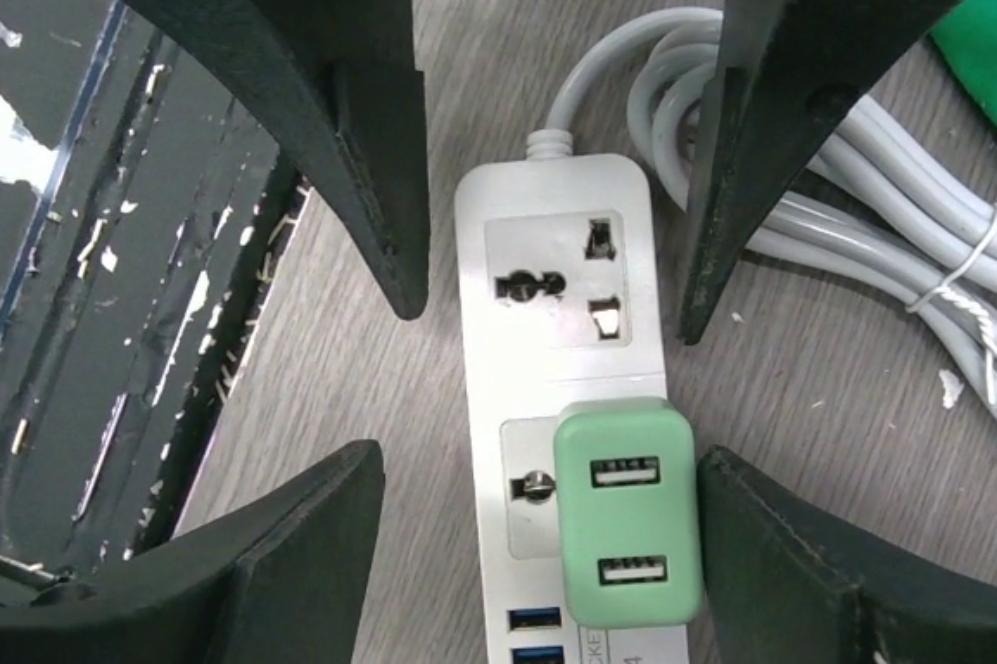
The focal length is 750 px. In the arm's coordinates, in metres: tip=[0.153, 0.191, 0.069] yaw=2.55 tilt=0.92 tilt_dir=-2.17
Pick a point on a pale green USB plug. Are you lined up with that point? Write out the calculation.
Pale green USB plug: pixel (624, 438)
Spot straight below the gripper: (532, 451)
Gap right in the image ≈ 0.017 m
Gap up in the image ≈ 0.005 m
Image right, in the arm's axes = (cos(yaw), sin(yaw)) = (cos(2.55), sin(2.55)) = (-0.830, 0.558)
Image up, in the arm's axes = (-sin(yaw), cos(yaw)) = (-0.558, -0.830)
Move = gap right · image right + gap up · image up = 0.017 · (-0.830, 0.558) + 0.005 · (-0.558, -0.830) = (-0.017, 0.005) m
Target = tip + move = (0.153, 0.191) + (-0.017, 0.005) = (0.136, 0.196) m
Length of the move = √((-0.017)² + 0.005²) = 0.018 m
Lined up (within 0.02 m)? 0.018 < 0.02, so yes
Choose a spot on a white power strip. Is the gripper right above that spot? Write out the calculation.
White power strip: pixel (553, 215)
Spot straight below the gripper: (532, 451)
Gap right in the image ≈ 0.005 m
Gap up in the image ≈ 0.057 m
Image right, in the arm's axes = (cos(yaw), sin(yaw)) = (cos(2.55), sin(2.55)) = (-0.830, 0.558)
Image up, in the arm's axes = (-sin(yaw), cos(yaw)) = (-0.558, -0.830)
Move = gap right · image right + gap up · image up = 0.005 · (-0.830, 0.558) + 0.057 · (-0.558, -0.830) = (-0.036, -0.045) m
Target = tip + move = (0.153, 0.191) + (-0.036, -0.045) = (0.117, 0.146) m
Length of the move = √((-0.036)² + (-0.045)²) = 0.058 m
Lined up (within 0.02 m)? 0.058 ≥ 0.02, so no
